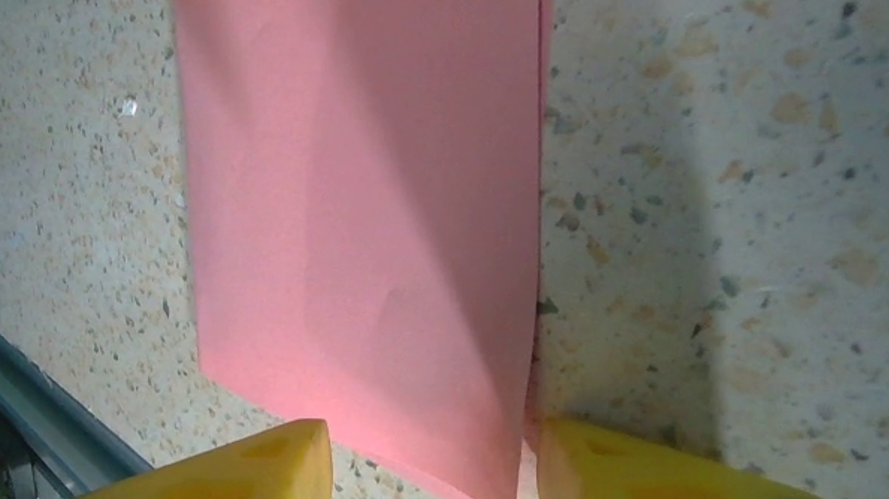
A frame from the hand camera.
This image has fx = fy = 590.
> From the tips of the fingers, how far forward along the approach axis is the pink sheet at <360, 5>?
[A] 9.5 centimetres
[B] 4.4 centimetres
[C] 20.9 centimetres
[B]
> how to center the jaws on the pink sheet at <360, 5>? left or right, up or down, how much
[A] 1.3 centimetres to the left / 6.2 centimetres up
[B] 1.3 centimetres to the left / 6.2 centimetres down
[A]
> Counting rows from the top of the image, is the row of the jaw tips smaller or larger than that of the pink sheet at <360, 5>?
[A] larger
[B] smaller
[A]
